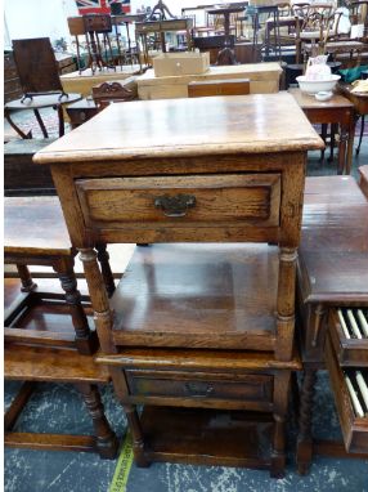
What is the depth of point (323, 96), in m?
2.312
